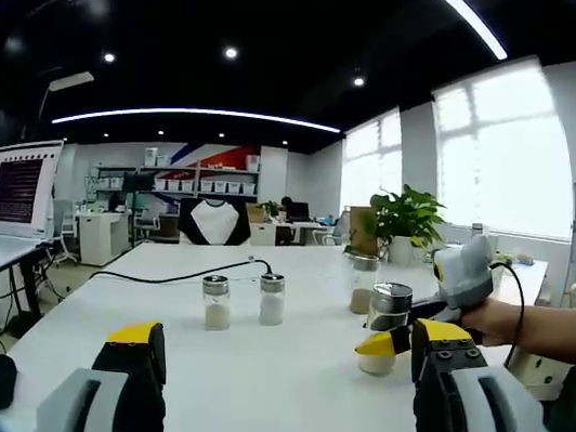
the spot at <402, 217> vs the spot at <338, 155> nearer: The spot at <402, 217>.
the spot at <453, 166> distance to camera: 7 ft.
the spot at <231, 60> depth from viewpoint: 8 ft.
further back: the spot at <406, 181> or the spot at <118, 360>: The spot at <406, 181>.
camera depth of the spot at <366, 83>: 9 ft.
